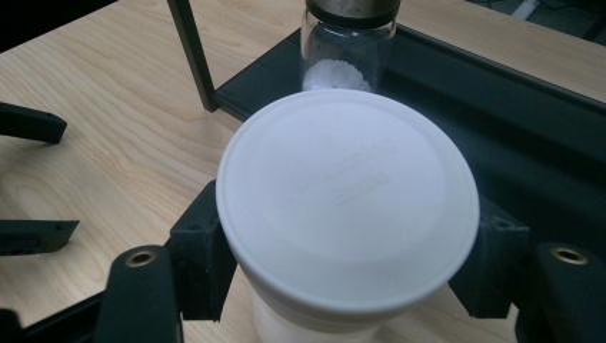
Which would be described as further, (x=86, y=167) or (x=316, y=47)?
(x=86, y=167)

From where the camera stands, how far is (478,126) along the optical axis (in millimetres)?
254

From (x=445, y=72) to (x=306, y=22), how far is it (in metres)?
0.175

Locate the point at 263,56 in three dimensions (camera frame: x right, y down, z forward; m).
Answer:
(-0.037, -0.111, 0.297)

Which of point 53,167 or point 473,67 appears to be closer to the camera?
point 53,167

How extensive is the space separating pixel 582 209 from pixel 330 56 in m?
0.201

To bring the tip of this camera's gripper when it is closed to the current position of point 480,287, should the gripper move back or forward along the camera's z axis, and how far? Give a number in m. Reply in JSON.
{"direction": "back", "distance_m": 0.043}

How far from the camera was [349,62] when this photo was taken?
189mm

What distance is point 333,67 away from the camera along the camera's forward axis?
0.193 meters

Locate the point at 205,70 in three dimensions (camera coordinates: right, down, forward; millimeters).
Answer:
(-73, -76, 233)

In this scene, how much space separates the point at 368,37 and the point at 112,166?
0.201 m

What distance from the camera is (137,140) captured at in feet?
0.806

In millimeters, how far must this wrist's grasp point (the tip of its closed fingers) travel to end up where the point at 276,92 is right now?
178

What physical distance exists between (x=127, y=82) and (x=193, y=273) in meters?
0.276

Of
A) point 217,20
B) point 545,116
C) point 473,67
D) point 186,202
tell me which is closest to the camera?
point 186,202

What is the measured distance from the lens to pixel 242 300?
181 millimetres

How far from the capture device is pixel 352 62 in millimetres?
189

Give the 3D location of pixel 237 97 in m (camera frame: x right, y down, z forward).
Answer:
(-0.055, -0.063, 0.263)

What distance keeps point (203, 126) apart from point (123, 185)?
0.245ft

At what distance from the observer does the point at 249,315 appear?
177 millimetres

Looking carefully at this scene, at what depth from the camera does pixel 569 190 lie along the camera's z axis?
0.723ft

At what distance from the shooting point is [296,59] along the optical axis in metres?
0.298

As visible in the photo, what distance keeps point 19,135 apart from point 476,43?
0.427 metres

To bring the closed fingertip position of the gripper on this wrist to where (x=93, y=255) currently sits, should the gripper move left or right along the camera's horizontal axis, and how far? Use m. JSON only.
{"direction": "left", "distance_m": 0.139}

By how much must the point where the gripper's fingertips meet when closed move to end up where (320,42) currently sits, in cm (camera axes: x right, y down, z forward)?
(0.2, -8.2, 6.9)

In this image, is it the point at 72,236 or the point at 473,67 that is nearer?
the point at 72,236

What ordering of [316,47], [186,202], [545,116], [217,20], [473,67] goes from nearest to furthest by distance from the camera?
[316,47], [186,202], [545,116], [473,67], [217,20]
